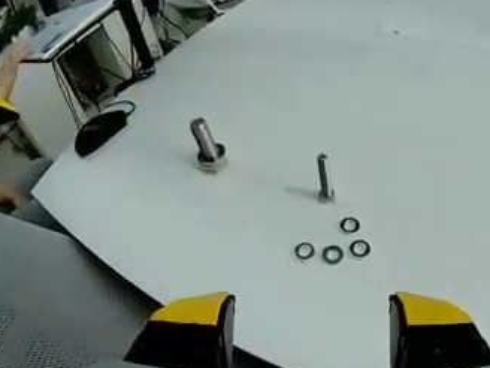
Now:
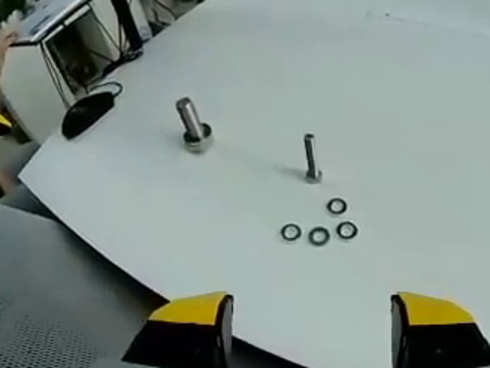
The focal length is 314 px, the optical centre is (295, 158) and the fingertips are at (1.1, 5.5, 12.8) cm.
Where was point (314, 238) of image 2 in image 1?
[328, 256]
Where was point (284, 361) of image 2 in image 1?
out of view
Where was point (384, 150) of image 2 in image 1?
[396, 168]
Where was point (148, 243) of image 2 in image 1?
[161, 259]
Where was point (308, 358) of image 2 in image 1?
out of view
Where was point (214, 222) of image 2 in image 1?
[227, 240]
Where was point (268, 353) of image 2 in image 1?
[274, 366]
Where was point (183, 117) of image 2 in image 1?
[196, 137]
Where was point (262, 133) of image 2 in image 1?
[274, 153]
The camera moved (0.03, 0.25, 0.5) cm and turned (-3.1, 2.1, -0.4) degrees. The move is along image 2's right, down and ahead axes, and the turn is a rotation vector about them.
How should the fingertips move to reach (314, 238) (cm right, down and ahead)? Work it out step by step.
In image 1: (328, 256)
Lens distortion: small
Without the rotation = (328, 256) rotated by (3.1, -2.1, 0.4) degrees = (315, 238)
Shift in x = 315 - 314 = 1 px, too small to triangulate
Estimated depth ≈ 27.9 cm
Right of the camera ≈ 1.7 cm
Down from the camera ≈ 7.3 cm
Offset = (right, down, depth) - fingertips = (1.7, 7.3, 27.9) - (1.1, 5.5, 12.8) = (0.6, 1.8, 15.1) cm
Between the fingers? no
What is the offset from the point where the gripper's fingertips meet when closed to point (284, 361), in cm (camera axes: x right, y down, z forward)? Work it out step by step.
In image 1: out of view, so can't triangulate
Estimated depth ≈ 21.2 cm
Right of the camera ≈ -0.9 cm
Down from the camera ≈ 16.1 cm
Offset = (right, down, depth) - fingertips = (-0.9, 16.1, 21.2) - (1.1, 5.5, 12.8) = (-2.0, 10.6, 8.4) cm
Between the fingers? no
